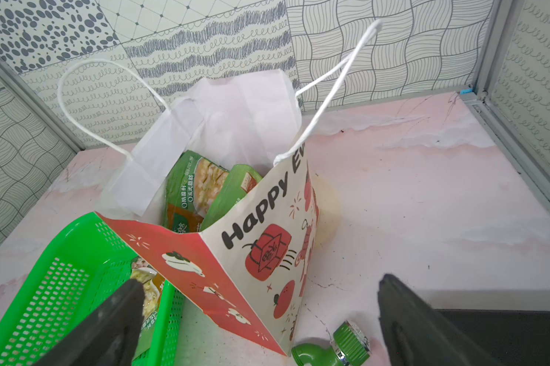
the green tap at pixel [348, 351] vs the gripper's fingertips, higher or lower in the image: lower
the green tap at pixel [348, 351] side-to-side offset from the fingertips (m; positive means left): -0.099
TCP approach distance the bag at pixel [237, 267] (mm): 63
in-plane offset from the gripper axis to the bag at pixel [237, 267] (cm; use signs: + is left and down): (1.6, 6.5)
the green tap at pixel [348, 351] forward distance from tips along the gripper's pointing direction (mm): 89
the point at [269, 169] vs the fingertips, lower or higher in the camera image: higher
